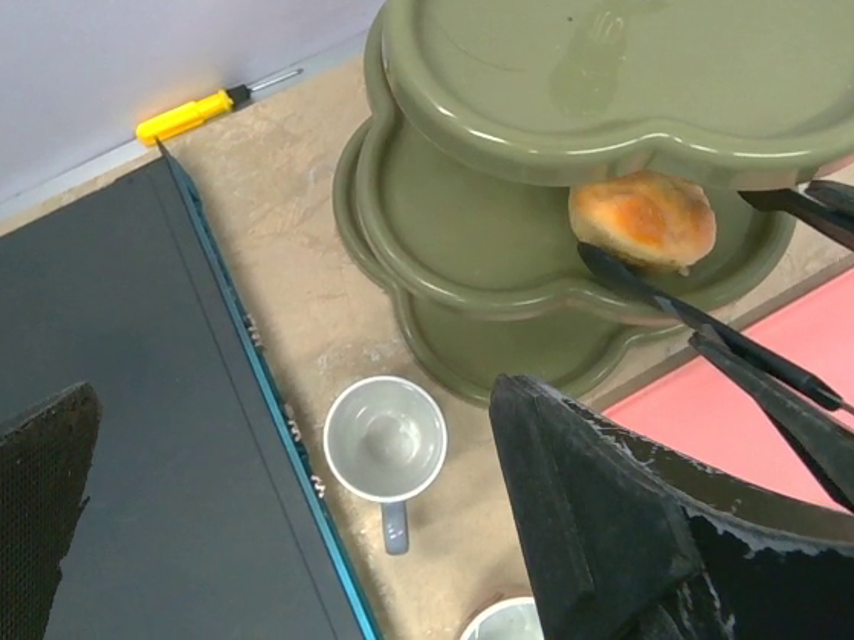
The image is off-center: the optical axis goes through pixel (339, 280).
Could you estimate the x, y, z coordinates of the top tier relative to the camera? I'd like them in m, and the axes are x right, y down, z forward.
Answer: (0.126, -0.084, 0.231)
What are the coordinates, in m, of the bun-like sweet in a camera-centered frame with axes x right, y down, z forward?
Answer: (0.133, -0.028, 0.288)
